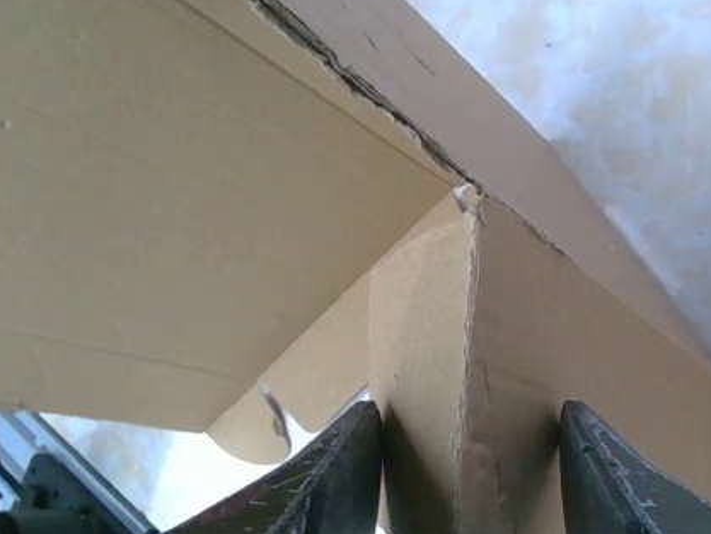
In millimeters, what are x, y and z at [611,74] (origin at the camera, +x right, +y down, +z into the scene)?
(141, -107, 396)

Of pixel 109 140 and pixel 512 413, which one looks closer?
pixel 512 413

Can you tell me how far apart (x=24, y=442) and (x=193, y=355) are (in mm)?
322

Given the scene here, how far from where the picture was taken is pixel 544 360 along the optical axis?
14.5 centimetres

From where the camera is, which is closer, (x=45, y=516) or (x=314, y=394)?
(x=314, y=394)

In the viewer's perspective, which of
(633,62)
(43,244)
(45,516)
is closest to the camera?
(43,244)

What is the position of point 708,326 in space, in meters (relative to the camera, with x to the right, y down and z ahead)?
(0.169, 0.028, 0.330)

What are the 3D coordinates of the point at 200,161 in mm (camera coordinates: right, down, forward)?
(-59, -41, 307)

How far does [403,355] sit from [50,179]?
194 mm

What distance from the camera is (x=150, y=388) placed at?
0.426m

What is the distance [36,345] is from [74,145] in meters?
0.119

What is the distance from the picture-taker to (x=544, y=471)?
14.3cm

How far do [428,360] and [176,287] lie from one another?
0.821ft

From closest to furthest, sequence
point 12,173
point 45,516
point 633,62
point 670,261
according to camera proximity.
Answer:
point 12,173, point 670,261, point 633,62, point 45,516

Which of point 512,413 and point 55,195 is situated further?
point 55,195

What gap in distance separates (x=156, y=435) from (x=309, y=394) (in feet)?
0.569

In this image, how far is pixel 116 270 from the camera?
0.340 meters

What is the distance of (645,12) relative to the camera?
1.282 ft

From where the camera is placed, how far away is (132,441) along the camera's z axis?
58.9 centimetres

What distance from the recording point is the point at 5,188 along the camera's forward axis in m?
0.284

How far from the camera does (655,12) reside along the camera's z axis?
0.387 metres

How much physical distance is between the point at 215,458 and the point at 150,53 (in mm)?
336

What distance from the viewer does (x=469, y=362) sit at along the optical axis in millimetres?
124
